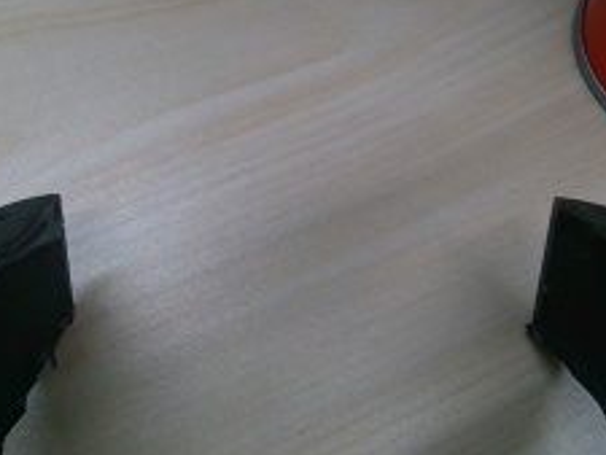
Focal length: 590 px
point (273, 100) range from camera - 12.3 cm
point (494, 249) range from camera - 11.2 cm
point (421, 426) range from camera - 9.7 cm
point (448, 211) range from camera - 11.4 cm
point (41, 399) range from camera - 9.3 cm
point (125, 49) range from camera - 12.6 cm
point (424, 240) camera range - 11.1 cm
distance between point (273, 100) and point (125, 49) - 3.6 cm
